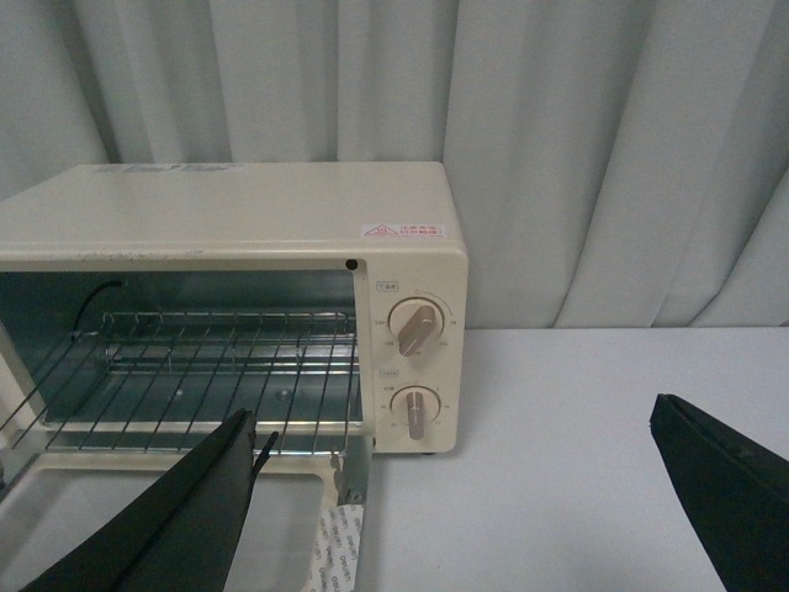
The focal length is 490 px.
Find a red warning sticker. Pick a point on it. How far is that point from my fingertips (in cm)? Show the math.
Where the fingertips would meet: at (433, 412), depth ≈ 10.0 cm
Red warning sticker: at (371, 231), depth ≈ 32.1 cm
Forward = object depth − fingertip depth = 32.1 − 10.0 = 22.1 cm
Right of the fingertips ≈ -2.3 cm
Down from the fingertips ≈ -6.9 cm
Total distance = √(forward² + right² + down²) = √(22.1² + (-2.3)² + (-6.9)²) = 23.3 cm
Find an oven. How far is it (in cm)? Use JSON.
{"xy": [176, 296], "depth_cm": 50.2}
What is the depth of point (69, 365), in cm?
41.1
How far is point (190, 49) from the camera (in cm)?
42.2
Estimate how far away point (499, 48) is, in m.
0.404
